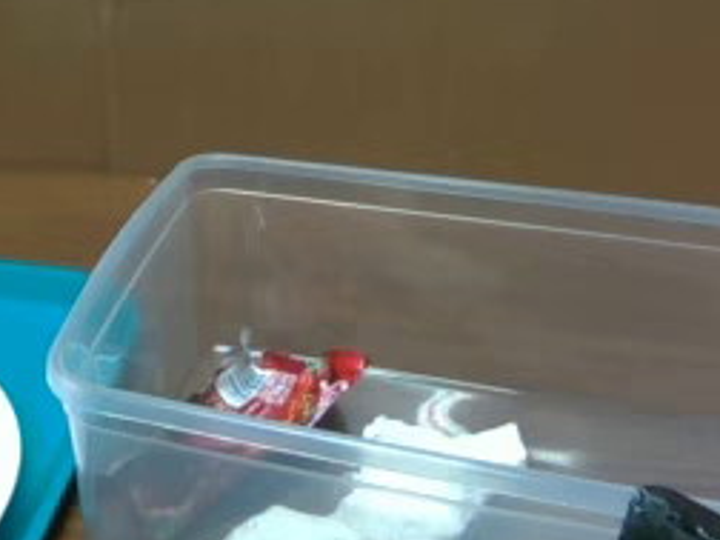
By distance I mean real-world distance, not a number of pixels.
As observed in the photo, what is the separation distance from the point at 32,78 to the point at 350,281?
0.301 m

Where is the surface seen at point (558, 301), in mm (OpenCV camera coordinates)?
(81, 12, 423)

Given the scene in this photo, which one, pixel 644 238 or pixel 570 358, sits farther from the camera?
pixel 570 358

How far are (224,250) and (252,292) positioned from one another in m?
0.027

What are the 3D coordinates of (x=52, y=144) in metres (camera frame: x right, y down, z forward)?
(-0.212, -0.087, 0.615)

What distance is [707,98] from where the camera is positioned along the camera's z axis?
0.601 metres

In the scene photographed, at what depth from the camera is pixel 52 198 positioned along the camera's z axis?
1.913ft

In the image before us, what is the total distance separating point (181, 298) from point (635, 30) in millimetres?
340

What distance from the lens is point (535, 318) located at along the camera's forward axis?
0.427 metres

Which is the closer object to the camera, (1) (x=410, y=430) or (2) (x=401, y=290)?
(1) (x=410, y=430)

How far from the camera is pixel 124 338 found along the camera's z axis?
0.317 meters

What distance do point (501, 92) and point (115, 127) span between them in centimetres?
25.1

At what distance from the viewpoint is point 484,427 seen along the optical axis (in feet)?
1.362

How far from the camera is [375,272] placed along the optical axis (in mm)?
424

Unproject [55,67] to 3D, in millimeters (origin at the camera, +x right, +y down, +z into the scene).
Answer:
(-202, -135, 588)

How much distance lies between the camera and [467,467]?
254mm

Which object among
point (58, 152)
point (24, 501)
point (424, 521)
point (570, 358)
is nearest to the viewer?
point (424, 521)

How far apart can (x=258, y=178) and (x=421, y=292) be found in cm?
8.8

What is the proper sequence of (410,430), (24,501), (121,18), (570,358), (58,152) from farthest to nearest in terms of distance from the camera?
1. (58,152)
2. (121,18)
3. (570,358)
4. (410,430)
5. (24,501)

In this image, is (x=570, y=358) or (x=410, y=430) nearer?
(x=410, y=430)

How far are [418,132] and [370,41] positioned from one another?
0.225ft

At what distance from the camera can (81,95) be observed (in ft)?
1.960

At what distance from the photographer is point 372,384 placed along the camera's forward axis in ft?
1.342
